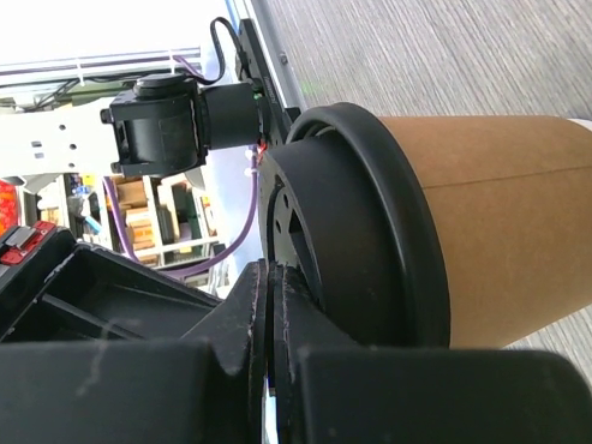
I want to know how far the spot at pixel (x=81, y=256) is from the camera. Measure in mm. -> about 159 mm
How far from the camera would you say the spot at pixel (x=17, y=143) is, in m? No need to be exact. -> about 0.39 m
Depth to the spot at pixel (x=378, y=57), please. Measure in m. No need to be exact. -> about 0.27 m
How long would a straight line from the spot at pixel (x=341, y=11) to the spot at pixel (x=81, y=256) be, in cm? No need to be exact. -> about 23 cm
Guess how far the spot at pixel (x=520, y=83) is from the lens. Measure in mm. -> about 175 mm
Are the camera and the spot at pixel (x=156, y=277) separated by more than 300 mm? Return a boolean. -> false
